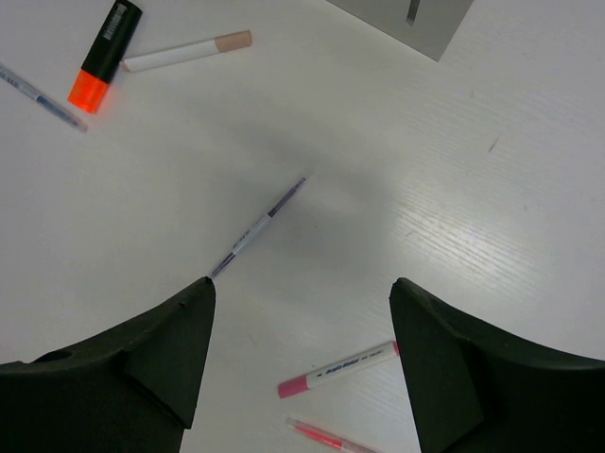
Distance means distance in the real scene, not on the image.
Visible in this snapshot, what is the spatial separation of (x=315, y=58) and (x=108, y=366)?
303 mm

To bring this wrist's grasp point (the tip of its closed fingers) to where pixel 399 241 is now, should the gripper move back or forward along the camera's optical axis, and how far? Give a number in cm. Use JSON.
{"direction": "forward", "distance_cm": 17.2}

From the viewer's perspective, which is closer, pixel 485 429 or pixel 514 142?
pixel 485 429

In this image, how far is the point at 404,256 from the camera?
32.1 centimetres

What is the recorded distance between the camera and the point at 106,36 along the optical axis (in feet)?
1.073

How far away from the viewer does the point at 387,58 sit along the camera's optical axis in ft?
1.005

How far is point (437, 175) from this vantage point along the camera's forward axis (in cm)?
31.0

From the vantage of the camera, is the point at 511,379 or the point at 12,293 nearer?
the point at 511,379

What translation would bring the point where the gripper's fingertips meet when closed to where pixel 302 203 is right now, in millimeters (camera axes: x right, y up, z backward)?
(-4, 46, -181)

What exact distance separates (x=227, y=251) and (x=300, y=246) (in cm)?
6.9

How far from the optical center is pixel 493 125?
0.300 m

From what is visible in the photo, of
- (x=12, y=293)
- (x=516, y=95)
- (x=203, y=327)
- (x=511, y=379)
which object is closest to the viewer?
(x=511, y=379)

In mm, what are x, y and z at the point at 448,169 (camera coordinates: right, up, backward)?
(116, 51, -308)

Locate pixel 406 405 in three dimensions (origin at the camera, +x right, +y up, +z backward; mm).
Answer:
(88, -158, -335)

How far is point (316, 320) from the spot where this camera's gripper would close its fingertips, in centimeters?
19.9

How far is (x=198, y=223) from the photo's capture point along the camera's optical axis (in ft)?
1.135

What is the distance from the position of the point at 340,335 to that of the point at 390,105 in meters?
0.206

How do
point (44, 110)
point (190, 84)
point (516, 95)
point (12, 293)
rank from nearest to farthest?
point (516, 95) → point (190, 84) → point (44, 110) → point (12, 293)

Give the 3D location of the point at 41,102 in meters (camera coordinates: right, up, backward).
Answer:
(-0.260, 0.125, -0.356)

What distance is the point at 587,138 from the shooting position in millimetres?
290

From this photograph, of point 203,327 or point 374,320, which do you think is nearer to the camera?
point 203,327

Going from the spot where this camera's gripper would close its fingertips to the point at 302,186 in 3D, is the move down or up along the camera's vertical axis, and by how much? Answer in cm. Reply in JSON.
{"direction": "up", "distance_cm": 6.1}

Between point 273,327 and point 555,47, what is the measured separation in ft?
1.080

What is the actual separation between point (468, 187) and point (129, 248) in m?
0.315

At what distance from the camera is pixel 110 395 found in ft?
0.226

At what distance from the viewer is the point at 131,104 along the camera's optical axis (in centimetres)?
34.4

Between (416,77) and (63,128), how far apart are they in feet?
1.087
